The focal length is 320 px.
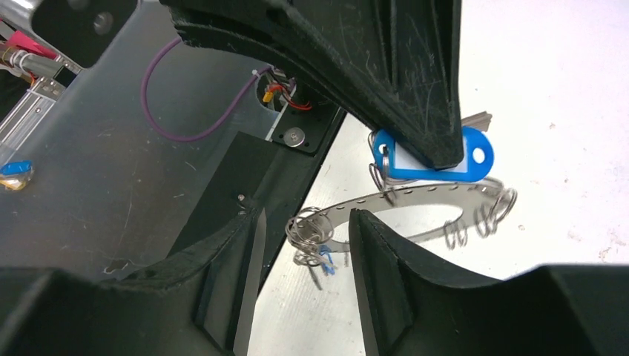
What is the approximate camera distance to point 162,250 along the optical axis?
1.378ft

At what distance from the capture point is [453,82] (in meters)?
0.115

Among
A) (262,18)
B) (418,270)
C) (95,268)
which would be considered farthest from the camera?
(95,268)

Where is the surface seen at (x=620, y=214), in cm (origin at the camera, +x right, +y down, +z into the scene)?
(32.5, 3.9, 33.5)

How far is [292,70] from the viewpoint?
131 millimetres

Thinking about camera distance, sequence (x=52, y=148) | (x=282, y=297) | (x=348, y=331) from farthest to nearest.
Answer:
(x=52, y=148), (x=282, y=297), (x=348, y=331)

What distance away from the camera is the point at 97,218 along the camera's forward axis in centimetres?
46.1

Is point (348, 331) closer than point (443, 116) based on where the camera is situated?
No

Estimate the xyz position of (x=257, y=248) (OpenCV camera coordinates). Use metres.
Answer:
(-0.024, 0.030, 0.137)

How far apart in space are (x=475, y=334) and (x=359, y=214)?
0.087 metres

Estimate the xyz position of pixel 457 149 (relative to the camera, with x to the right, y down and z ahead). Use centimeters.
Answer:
(5.3, -1.0, 11.7)

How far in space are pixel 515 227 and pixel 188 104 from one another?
481 millimetres

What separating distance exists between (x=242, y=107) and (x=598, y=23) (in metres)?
0.502

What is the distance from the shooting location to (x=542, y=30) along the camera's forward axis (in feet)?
1.443

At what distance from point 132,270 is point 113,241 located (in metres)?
0.056

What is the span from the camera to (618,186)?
345 millimetres

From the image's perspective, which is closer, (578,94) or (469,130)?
(469,130)

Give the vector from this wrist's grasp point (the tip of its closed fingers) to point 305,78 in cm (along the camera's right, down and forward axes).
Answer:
(0.0, -5.8, -1.8)

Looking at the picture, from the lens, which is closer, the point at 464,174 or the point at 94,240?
the point at 464,174

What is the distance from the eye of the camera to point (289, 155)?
437mm

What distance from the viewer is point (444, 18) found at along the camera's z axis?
0.113m

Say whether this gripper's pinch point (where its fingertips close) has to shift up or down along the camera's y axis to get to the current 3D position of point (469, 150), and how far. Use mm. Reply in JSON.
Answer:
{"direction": "up", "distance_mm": 29}

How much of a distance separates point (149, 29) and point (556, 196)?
698 mm

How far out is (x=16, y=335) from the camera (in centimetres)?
3.0

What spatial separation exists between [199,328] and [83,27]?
0.125m

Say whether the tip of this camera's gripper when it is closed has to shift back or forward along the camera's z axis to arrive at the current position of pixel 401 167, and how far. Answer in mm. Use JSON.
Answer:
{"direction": "back", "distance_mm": 27}

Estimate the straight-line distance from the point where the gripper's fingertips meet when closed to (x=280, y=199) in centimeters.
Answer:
26.9
